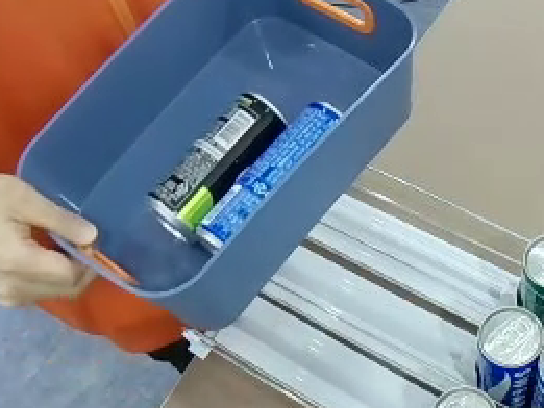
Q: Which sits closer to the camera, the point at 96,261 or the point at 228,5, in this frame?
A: The point at 96,261.
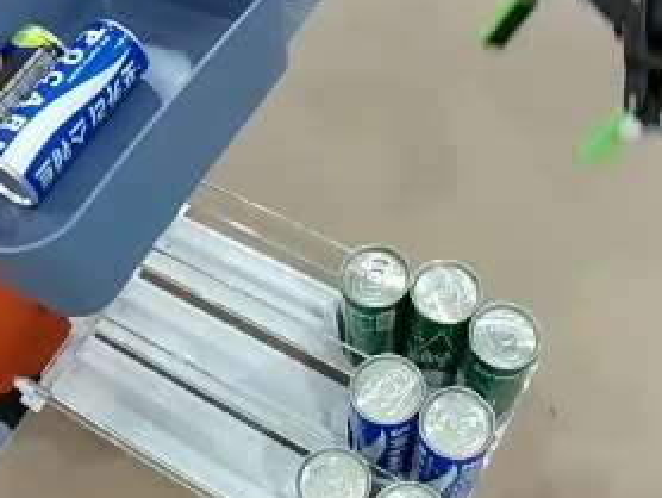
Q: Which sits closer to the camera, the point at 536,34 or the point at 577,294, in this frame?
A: The point at 577,294.
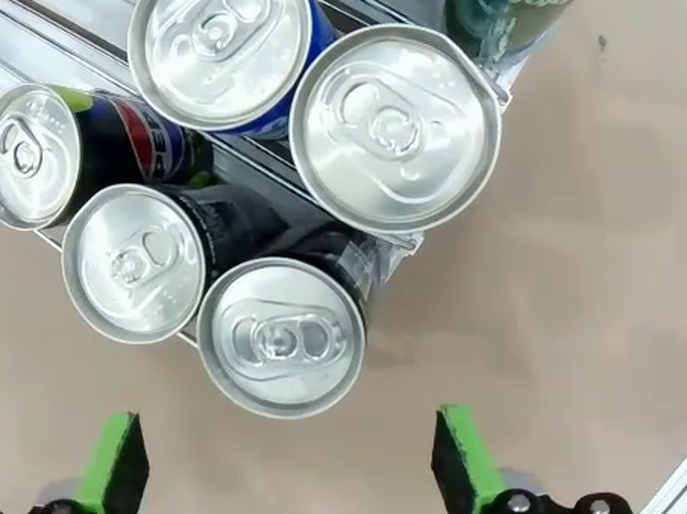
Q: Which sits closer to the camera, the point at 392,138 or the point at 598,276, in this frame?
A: The point at 392,138.
